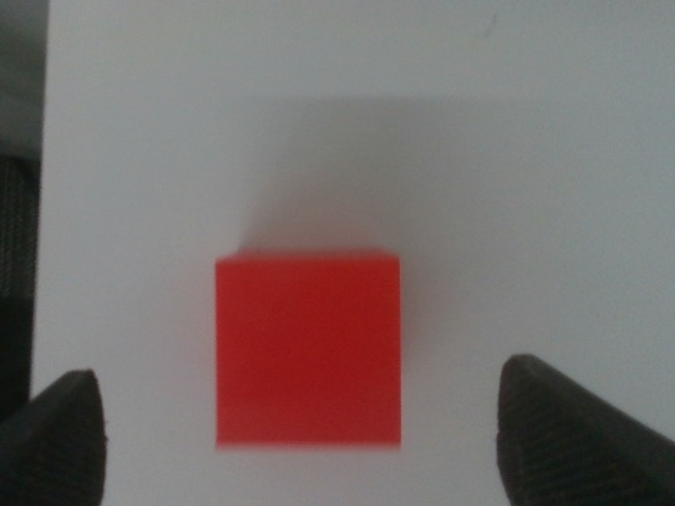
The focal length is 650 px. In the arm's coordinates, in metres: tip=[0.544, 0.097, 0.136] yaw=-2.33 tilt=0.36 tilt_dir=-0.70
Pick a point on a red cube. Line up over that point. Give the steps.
Red cube: pixel (308, 350)
Going straight down, the gripper lands at: (306, 364)
Offset right in the picture ≈ 0.001 m
Offset up in the picture ≈ 0.004 m
Picture right, in the arm's axes = (cos(yaw), sin(yaw)) = (cos(-2.33), sin(-2.33)) = (-0.688, -0.725)
Picture up, in the arm's axes = (-sin(yaw), cos(yaw)) = (0.725, -0.688)
Move = offset right × picture right + offset up × picture up = 0.001 × (-0.688, -0.725) + 0.004 × (0.725, -0.688) = (0.002, -0.003) m
Goal = tip + move = (0.544, 0.097) + (0.002, -0.003) = (0.546, 0.094) m
Length of the move = √(0.002² + (-0.003)²) = 0.004 m
Lined up before the move (within 0.02 m)? 0.004 < 0.02, so yes
